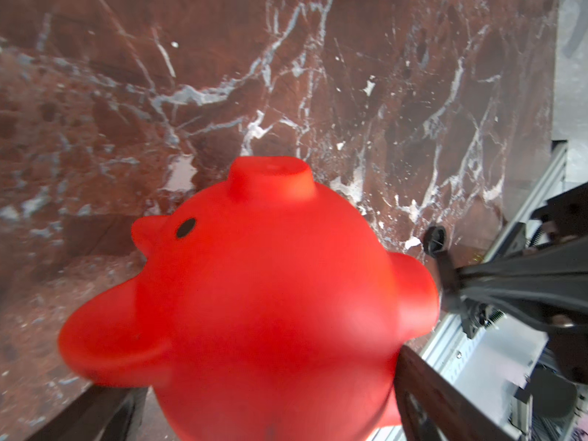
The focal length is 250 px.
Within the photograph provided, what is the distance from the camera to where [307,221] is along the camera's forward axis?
7.3cm

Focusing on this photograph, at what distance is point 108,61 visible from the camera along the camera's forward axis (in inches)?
4.02

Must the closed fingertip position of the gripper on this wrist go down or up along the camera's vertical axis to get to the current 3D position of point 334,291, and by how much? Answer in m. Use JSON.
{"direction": "up", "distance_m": 0.032}

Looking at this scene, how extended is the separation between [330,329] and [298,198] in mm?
35

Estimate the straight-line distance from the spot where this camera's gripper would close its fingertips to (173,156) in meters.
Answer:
0.103

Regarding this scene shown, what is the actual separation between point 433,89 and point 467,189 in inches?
5.47

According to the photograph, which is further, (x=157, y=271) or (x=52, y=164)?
(x=52, y=164)

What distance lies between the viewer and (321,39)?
16.6 cm

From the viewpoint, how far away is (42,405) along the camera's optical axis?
0.356 feet

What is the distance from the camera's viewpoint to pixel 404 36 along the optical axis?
21.4cm

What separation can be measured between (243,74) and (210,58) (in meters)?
0.020

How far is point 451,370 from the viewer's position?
15.93 inches

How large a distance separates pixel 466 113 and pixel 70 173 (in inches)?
14.25

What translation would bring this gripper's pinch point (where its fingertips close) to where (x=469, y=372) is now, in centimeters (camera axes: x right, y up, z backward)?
(30.7, -19.4, -36.3)

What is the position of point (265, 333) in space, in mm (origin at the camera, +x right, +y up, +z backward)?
(-8, -27, -63)

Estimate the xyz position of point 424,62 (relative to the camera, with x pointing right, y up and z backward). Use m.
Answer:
(0.116, 0.134, -0.235)

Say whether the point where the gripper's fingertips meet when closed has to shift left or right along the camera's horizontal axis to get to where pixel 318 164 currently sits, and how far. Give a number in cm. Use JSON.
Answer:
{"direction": "right", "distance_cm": 2.6}

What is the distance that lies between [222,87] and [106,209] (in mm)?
85

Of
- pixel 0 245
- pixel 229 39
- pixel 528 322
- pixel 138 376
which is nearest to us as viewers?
pixel 138 376

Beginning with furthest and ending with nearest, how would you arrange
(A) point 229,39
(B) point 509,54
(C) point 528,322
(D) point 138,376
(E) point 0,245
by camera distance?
1. (B) point 509,54
2. (C) point 528,322
3. (A) point 229,39
4. (E) point 0,245
5. (D) point 138,376

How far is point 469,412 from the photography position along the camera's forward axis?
6.8cm

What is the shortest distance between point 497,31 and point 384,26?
0.198 meters

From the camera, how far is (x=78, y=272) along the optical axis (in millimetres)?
108

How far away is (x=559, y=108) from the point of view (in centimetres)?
51.4

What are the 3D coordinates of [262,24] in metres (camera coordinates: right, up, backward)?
(-0.019, 0.106, -0.141)

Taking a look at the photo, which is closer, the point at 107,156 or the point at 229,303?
the point at 229,303

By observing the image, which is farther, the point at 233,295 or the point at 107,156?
the point at 107,156
